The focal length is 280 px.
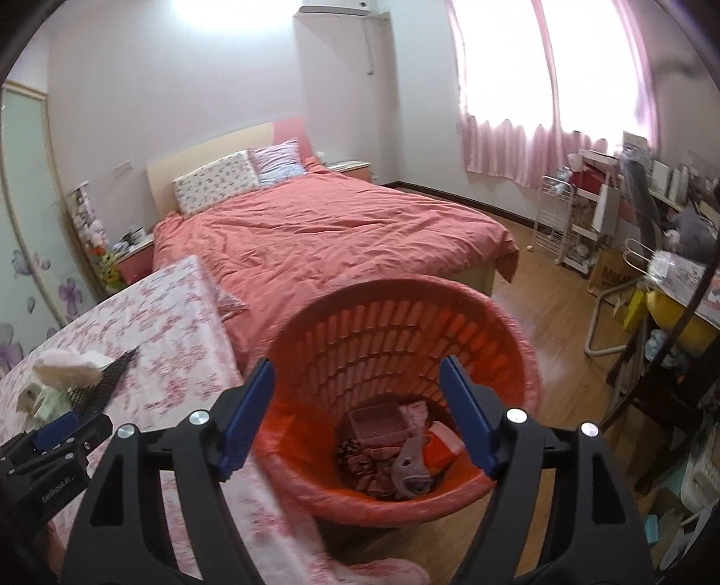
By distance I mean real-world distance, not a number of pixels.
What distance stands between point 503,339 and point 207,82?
276.4 cm

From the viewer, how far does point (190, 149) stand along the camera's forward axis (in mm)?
1786

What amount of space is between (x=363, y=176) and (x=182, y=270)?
236.4 centimetres

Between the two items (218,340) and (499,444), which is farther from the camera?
(218,340)

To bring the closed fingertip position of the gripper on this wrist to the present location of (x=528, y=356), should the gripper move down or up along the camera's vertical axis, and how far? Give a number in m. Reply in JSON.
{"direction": "down", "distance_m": 0.022}

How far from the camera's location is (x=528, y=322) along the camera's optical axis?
121.4 cm

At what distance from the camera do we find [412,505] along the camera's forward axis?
0.462ft

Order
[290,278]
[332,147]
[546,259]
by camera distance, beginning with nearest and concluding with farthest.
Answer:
1. [290,278]
2. [546,259]
3. [332,147]

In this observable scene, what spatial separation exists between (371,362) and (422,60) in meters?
3.04

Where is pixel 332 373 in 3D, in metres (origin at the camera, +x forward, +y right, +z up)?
(0.386, -0.037, -0.114)

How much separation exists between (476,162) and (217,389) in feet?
8.68

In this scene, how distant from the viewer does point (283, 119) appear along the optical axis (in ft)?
7.05

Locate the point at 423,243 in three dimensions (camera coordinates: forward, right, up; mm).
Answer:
(931, 226, 176)

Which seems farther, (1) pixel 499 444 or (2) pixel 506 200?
(2) pixel 506 200

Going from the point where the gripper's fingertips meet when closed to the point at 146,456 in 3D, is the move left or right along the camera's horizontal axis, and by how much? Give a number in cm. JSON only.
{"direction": "left", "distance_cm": 6.5}

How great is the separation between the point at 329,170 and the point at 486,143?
1410mm

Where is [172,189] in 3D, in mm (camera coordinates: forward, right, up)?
(1818, -1555, 875)

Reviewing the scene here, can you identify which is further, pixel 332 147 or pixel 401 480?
pixel 332 147

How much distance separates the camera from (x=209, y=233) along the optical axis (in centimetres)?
141.8

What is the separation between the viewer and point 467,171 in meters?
2.29

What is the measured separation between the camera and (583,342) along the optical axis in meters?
1.03

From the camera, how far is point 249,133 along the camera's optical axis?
2.01 metres

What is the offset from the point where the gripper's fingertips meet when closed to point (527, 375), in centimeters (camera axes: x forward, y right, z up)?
(7.5, 14.9, -3.6)

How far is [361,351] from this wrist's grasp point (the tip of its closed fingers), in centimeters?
27.4

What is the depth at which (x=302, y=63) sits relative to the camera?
1968 millimetres

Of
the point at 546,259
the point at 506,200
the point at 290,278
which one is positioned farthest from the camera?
the point at 506,200

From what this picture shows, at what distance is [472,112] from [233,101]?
2141 mm
